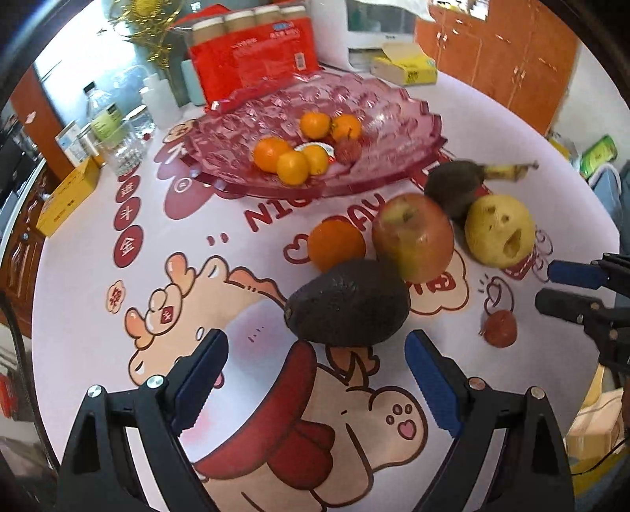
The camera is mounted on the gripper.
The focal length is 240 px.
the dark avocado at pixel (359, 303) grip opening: 7 cm
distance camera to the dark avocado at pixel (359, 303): 14 cm
